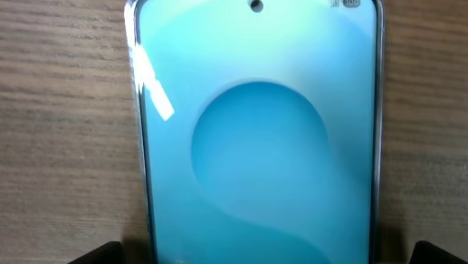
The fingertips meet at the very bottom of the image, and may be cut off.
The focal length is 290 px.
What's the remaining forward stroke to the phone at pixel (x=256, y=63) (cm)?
2 centimetres from the fingertips.
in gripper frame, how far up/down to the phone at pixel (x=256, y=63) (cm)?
Move the gripper 6 centimetres up.
